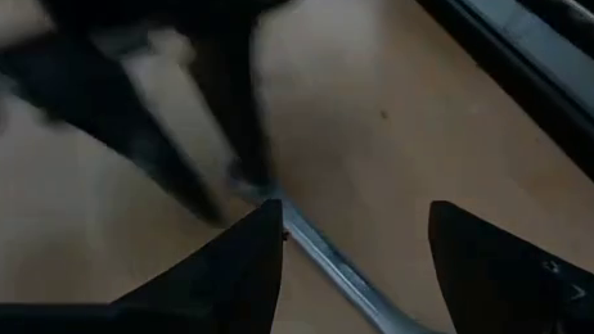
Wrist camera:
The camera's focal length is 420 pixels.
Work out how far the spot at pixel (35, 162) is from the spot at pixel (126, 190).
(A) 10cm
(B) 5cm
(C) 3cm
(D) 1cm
B

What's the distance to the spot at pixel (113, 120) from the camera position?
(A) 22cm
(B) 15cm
B

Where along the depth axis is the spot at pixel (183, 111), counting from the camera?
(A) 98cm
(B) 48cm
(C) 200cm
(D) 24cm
D

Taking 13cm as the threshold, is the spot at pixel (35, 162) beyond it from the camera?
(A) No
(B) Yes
B

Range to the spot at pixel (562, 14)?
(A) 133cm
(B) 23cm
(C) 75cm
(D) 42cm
B

